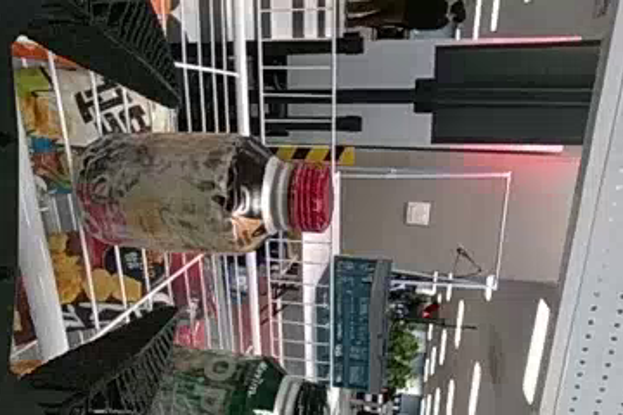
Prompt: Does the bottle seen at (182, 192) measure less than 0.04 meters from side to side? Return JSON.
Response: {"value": false}

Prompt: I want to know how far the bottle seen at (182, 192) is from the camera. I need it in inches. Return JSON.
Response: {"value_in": 7.1}

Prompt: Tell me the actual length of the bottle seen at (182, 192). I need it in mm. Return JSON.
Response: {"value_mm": 129}

